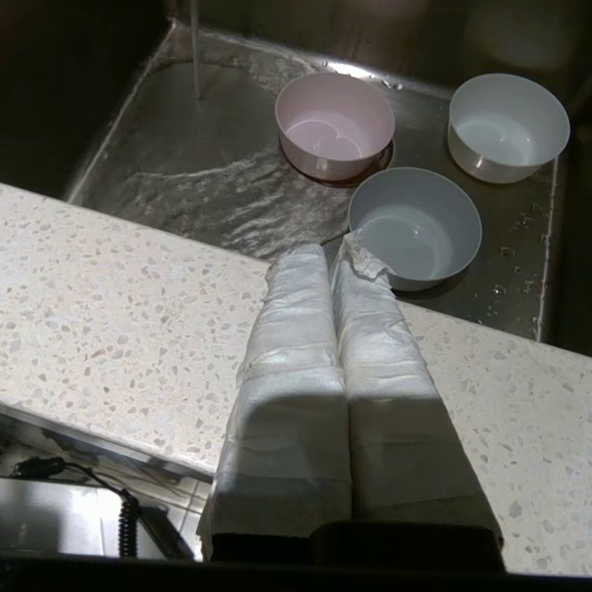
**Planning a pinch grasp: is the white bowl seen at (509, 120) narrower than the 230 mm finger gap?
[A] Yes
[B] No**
[A] Yes

